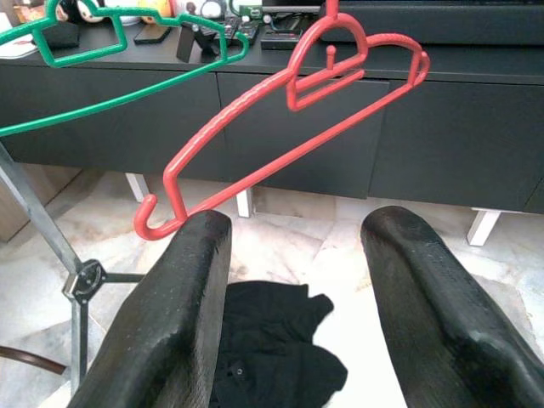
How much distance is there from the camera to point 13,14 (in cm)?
103.0

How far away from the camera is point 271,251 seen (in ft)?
3.472

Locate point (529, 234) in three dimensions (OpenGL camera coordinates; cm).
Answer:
(80.6, -10.1, -107.3)

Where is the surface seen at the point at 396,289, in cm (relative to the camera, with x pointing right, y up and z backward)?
(2.8, -2.0, -7.9)

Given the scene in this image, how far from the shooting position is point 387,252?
8.5 cm

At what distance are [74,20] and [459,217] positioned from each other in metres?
1.388

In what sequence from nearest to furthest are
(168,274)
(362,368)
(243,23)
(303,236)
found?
(168,274)
(362,368)
(243,23)
(303,236)

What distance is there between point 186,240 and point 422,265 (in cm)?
5.1

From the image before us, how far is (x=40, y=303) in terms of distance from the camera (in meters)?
0.953

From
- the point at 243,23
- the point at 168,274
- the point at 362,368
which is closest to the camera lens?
the point at 168,274

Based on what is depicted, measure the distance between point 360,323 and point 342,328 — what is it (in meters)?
0.050

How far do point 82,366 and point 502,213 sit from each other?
127.3cm

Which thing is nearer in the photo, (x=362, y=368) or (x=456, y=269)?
(x=456, y=269)

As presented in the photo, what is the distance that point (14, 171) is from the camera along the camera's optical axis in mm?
493

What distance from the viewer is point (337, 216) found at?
116.3 cm

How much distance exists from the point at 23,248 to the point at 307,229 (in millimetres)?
928

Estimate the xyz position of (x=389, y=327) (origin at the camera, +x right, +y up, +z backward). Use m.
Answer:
(0.029, -0.032, -0.086)

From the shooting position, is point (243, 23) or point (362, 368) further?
point (243, 23)

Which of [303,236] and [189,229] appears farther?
[303,236]

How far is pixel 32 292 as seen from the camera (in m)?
0.980

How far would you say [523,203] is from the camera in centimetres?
82.2

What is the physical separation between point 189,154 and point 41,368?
0.905m

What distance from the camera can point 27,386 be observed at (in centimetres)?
78.8
